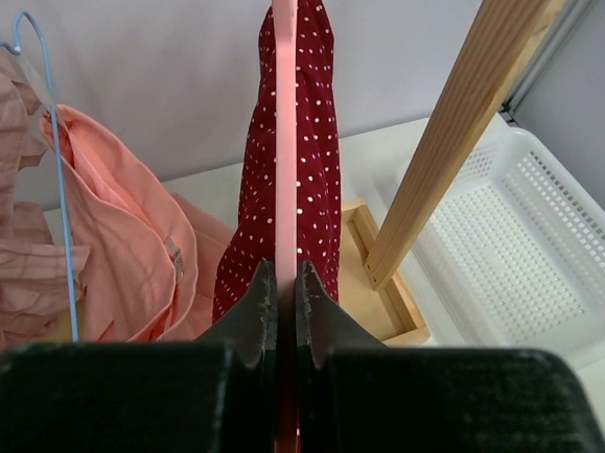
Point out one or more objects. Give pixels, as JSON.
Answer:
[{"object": "slim pink plastic hanger", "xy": [285, 124]}]

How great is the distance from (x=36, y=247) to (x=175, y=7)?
31.6 cm

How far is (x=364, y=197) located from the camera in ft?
2.372

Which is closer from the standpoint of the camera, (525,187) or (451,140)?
(451,140)

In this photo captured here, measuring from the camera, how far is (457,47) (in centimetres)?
69.3

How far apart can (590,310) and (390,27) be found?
0.530 m

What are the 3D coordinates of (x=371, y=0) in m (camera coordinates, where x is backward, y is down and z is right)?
(-0.554, -0.310, 0.094)

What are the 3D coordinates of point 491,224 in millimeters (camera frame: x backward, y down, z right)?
(-707, -3, 325)

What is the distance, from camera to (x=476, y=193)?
0.737 metres

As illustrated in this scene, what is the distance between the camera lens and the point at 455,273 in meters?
0.553

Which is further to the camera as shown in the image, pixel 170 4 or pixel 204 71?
pixel 204 71

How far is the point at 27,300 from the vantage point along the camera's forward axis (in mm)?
365

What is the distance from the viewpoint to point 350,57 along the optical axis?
2.063ft

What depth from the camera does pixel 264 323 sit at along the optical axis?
0.088 m

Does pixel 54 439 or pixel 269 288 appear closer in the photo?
pixel 54 439

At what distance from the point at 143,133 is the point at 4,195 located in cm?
27.3

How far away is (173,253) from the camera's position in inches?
13.88

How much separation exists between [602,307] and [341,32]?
0.566 m
